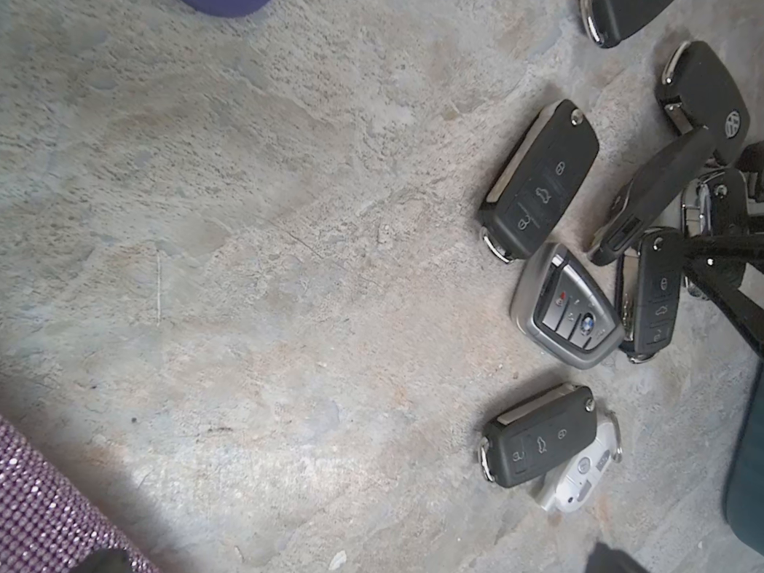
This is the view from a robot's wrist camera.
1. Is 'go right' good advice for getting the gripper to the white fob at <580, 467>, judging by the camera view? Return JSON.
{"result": "yes"}
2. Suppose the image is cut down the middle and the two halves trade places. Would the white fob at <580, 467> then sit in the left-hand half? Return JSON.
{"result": "yes"}
